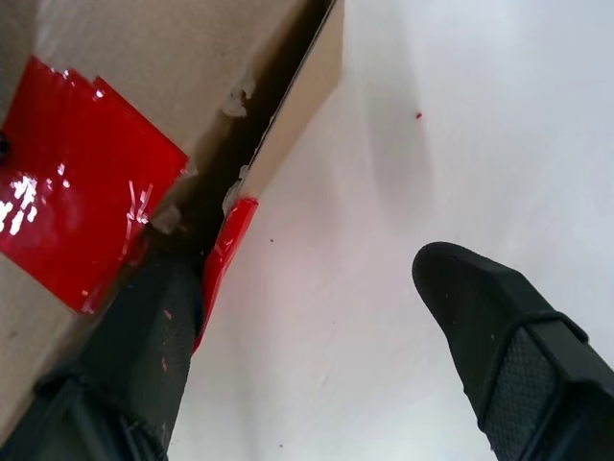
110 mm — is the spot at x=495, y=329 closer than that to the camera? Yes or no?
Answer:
Yes.
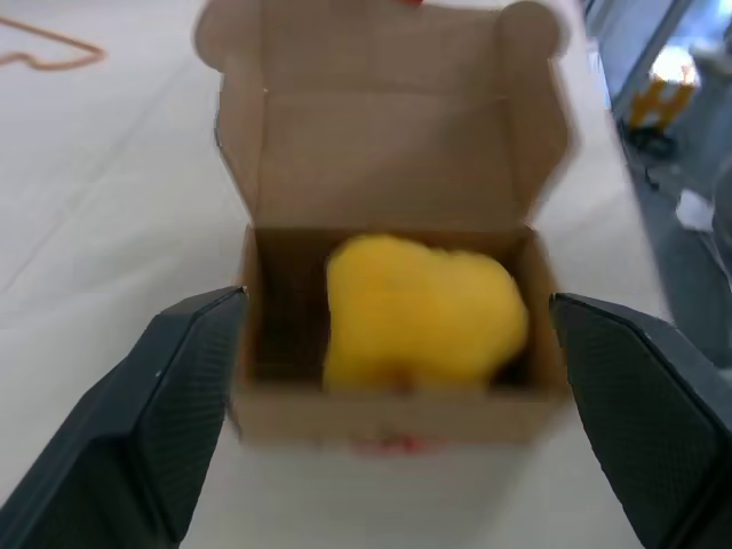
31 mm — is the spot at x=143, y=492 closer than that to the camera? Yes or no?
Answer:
No.
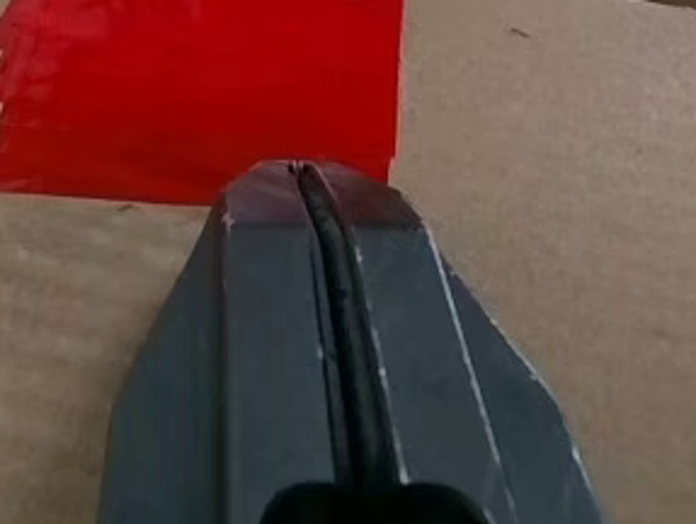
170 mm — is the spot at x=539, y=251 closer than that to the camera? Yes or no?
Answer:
Yes.
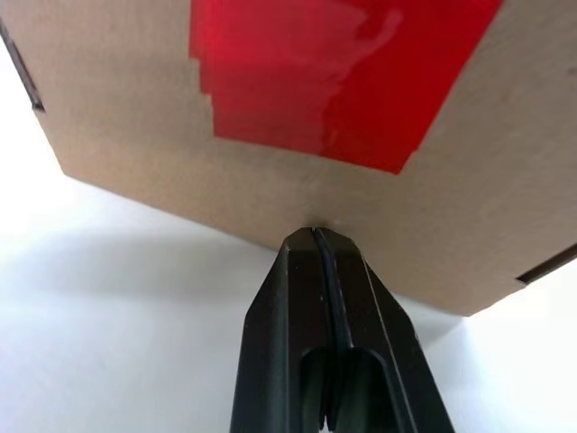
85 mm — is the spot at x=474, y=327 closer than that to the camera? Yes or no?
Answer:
No.
